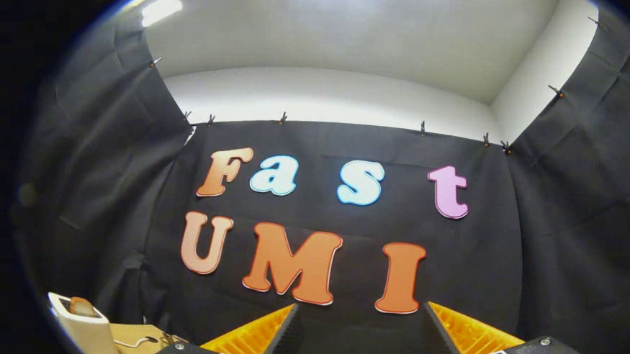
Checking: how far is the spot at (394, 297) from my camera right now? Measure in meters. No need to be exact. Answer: 0.71 meters.
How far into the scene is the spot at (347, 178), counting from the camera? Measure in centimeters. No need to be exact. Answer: 105 centimeters.
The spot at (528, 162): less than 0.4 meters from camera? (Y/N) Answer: N.
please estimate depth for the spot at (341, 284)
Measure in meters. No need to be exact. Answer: 0.78 meters.
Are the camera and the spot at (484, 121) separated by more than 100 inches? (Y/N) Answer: N.
